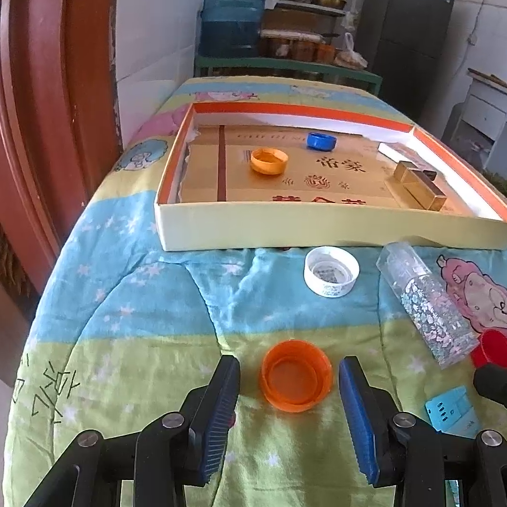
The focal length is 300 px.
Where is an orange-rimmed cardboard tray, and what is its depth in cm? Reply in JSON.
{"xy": [327, 214], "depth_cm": 16.7}
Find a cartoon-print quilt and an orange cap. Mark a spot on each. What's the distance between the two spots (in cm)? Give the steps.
Cartoon-print quilt: at (132, 327), depth ≈ 13.0 cm
Orange cap: at (295, 372), depth ≈ 12.7 cm
Offset in the image plane ≈ 8.2 cm
Depth offset = 13.0 - 12.7 = 0.3 cm
Total distance = sqrt(offset in the image plane^2 + depth offset^2) = sqrt(8.2^2 + 0.3^2) = 8.2 cm
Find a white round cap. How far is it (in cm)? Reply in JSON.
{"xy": [330, 268], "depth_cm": 17.2}
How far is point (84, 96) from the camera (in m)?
0.167
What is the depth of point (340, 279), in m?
0.168
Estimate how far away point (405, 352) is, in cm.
14.5
